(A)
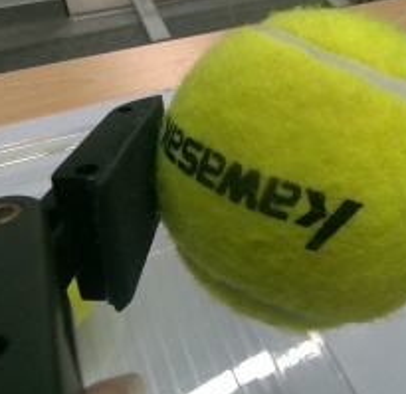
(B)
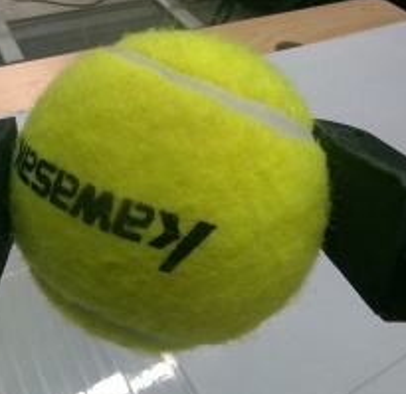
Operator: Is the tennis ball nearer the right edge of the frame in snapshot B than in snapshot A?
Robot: no
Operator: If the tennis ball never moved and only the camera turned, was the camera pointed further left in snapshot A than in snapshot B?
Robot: yes
